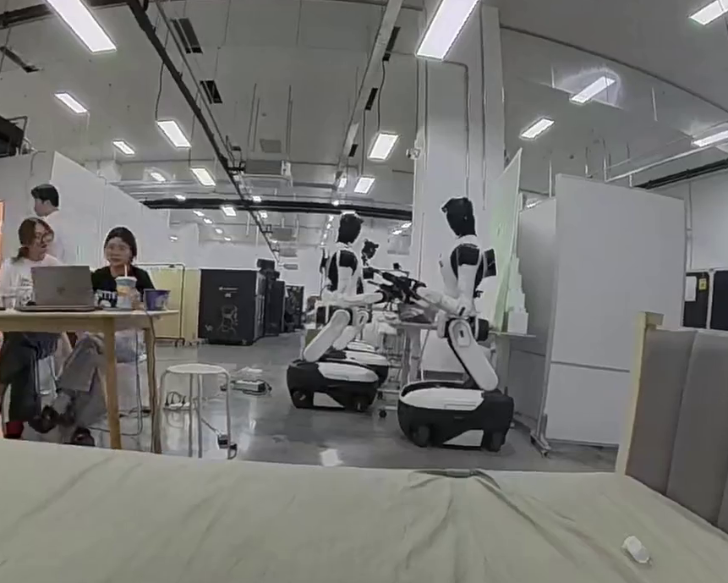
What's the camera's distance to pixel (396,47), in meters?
6.64 m.
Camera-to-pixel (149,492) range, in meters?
0.67 m.
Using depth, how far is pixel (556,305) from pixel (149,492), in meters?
2.75 m.
